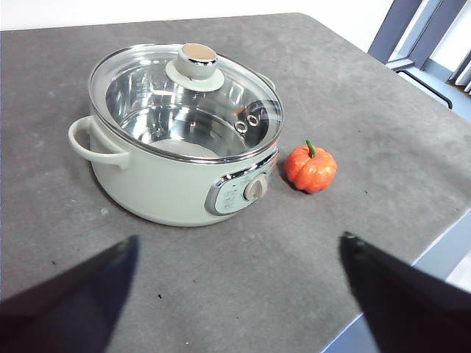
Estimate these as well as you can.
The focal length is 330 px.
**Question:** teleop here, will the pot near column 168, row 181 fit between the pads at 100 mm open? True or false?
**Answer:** False

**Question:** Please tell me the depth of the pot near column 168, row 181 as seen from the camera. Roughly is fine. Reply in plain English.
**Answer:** Somewhere near 363 mm.

